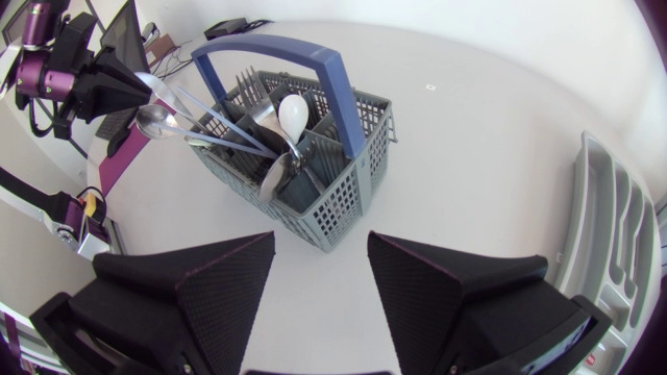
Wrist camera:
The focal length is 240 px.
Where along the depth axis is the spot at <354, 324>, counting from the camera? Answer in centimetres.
Around 21.8 centimetres
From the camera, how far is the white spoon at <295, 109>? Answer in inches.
Around 8.5 inches
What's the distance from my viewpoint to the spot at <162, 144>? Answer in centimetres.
Around 49.8 centimetres
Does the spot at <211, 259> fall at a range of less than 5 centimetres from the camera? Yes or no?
No
